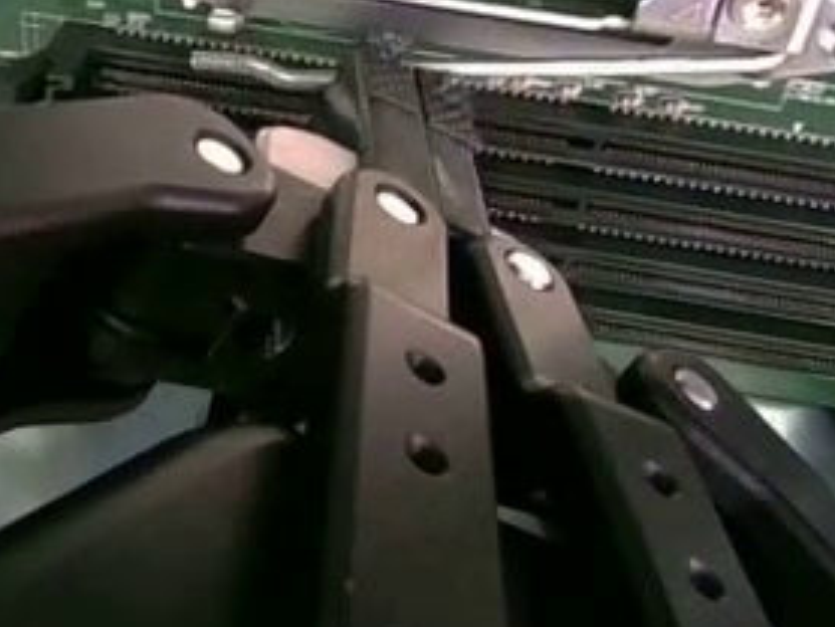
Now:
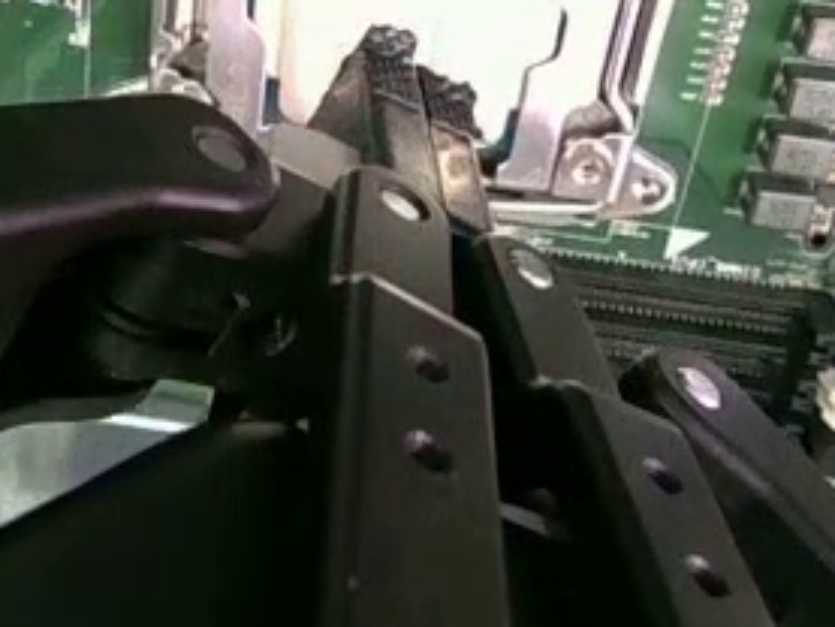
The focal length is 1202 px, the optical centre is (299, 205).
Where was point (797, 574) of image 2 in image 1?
on the gripper
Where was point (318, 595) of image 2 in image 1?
on the gripper
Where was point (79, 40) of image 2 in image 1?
out of view
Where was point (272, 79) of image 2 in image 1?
out of view
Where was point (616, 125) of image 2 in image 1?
out of view
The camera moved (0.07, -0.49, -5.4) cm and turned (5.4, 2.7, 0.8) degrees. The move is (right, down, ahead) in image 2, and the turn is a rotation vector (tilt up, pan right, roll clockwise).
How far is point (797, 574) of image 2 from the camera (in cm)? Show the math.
Match in image 1: it moves with the camera, so can't triangulate
Depth ≈ 10.0 cm
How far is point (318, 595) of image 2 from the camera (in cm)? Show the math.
Match in image 1: it moves with the camera, so can't triangulate
Depth ≈ 6.7 cm
